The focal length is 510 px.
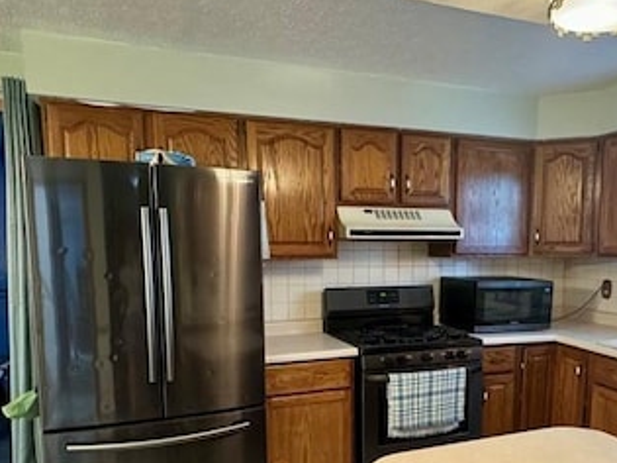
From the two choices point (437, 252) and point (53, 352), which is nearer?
point (53, 352)

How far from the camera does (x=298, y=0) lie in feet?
7.36

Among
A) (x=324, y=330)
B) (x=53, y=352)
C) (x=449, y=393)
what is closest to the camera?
(x=53, y=352)

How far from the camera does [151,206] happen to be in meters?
2.20

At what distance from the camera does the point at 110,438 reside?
2104mm

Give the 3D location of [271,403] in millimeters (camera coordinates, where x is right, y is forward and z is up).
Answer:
(-183, 2506, -879)

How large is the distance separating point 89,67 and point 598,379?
3.05 m

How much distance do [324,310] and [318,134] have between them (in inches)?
41.0

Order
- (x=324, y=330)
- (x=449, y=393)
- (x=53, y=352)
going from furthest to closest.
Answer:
(x=324, y=330), (x=449, y=393), (x=53, y=352)

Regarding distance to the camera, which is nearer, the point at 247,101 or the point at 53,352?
the point at 53,352

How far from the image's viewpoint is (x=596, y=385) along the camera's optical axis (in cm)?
263

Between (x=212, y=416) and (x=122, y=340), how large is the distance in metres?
0.51

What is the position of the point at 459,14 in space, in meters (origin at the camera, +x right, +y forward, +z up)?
(0.65, 2.30, 0.88)

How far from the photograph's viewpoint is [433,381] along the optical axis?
8.69ft

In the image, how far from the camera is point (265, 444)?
2344 millimetres

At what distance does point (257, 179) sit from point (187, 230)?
15.3 inches

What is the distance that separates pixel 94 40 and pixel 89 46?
39mm

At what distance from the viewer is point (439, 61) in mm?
2873

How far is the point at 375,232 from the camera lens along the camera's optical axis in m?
2.91

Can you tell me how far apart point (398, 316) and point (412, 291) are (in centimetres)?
20

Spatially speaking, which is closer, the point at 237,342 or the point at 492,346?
the point at 237,342

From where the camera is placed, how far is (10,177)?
113 inches

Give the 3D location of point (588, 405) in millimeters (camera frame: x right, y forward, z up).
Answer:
(1608, 2671, -992)
